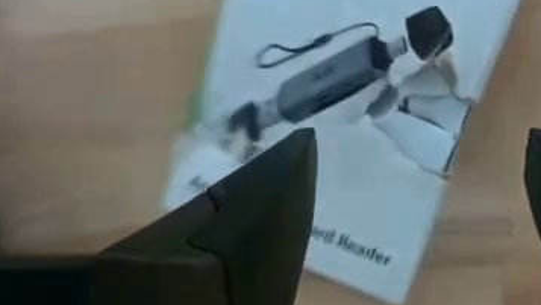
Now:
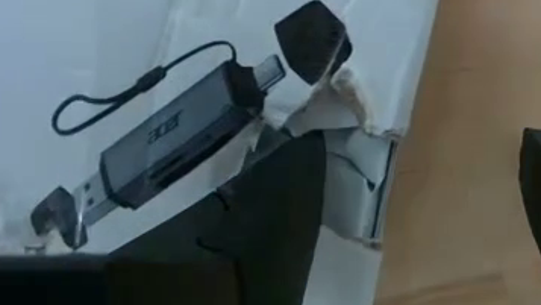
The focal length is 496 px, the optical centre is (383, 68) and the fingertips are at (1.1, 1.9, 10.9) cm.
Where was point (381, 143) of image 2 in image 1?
[462, 105]
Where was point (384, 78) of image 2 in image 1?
[471, 62]
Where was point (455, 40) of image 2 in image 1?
[521, 44]
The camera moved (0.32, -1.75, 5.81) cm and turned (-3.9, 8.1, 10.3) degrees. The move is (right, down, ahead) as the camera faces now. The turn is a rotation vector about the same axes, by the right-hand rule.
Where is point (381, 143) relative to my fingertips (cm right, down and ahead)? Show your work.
In image 1: (462, 105)
Lens distortion: small
Without the rotation = (462, 105) rotated by (3.9, -8.1, -10.3) degrees = (394, 63)
Parallax in y = 63 − 143 = -80 px
Pixels from centre = 63 − 68 = -5 px
Depth = (focal length × move down − pixels from centre × move ahead) ÷ parallax = (496 × (-1.75) − (-5) × 5.81) ÷ (-80) = (-868 − (-29.05)) ÷ (-80) = -838.95 ÷ (-80) = 10.5 cm
Right of the camera = (x − centre x) × depth ÷ focal length = (381 − 383) × 10.5 ÷ 496 = 0.0 cm
Down from the camera = (y − centre y) × depth ÷ focal length = (143 − 68) × 10.5 ÷ 496 = 1.6 cm
From the fingertips = (right, down, depth) − fingertips = (0.0, 1.6, 10.5) − (1.1, 1.9, 10.9) = (-1.1, -0.3, -0.4) cm
Would closing now pinch that exact spot? yes
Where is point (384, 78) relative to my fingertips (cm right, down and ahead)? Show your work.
In image 1: (471, 62)
Lens distortion: small
Without the rotation = (471, 62) rotated by (3.9, -8.1, -10.3) degrees = (395, 19)
Parallax in y = 19 − 78 = -59 px
Pixels from centre = 19 − 68 = -49 px
Depth = (focal length × move down − pixels from centre × move ahead) ÷ parallax = (496 × (-1.75) − (-49) × 5.81) ÷ (-59) = (-868 − (-284.69)) ÷ (-59) = -583.31 ÷ (-59) = 9.9 cm
Right of the camera = (x − centre x) × depth ÷ focal length = (384 − 383) × 9.9 ÷ 496 = 0.0 cm
Down from the camera = (y − centre y) × depth ÷ focal length = (78 − 68) × 9.9 ÷ 496 = 0.2 cm
From the fingertips = (right, down, depth) − fingertips = (0.0, 0.2, 9.9) − (1.1, 1.9, 10.9) = (-1.1, -1.7, -1.0) cm
Would closing now pinch that exact spot? no
